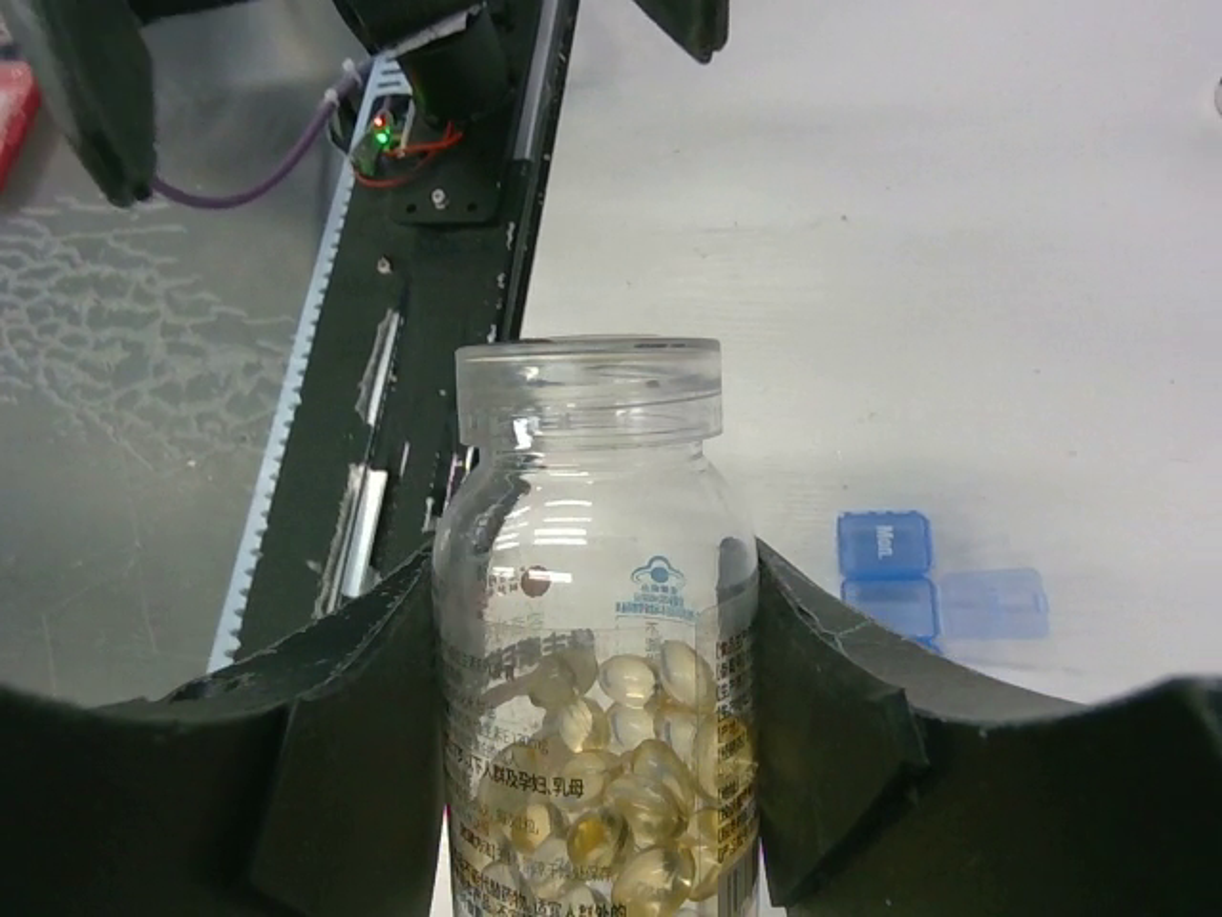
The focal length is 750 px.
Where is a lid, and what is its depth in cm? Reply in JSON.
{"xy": [600, 392], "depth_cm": 9.3}
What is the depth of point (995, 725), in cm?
4.6
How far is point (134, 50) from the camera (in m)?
0.13
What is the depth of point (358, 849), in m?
0.08
